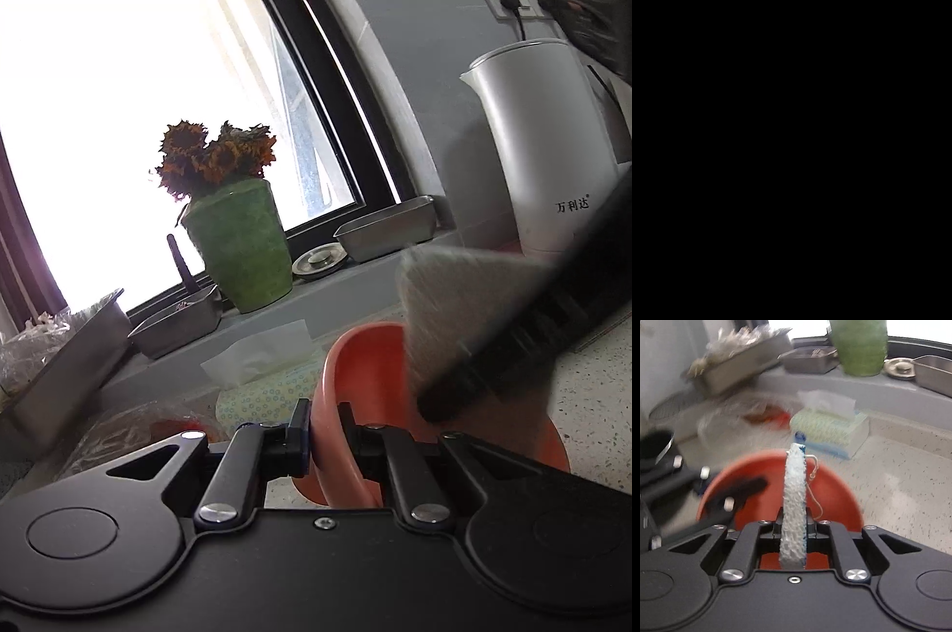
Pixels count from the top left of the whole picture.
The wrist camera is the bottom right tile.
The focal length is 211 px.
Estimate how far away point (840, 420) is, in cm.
36.6
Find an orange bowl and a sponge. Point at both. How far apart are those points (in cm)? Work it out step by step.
Orange bowl: pixel (831, 494), depth ≈ 18.2 cm
Sponge: pixel (794, 500), depth ≈ 9.9 cm
Offset across the image ≈ 3.4 cm
Depth offset = 18.2 − 9.9 = 8.3 cm
Distance = √(offset across the image² + depth offset²) = √(3.4² + 8.3²) = 9.0 cm
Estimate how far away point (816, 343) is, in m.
0.553
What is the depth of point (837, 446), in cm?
36.2
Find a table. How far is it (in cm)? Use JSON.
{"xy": [921, 477], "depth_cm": 29.9}
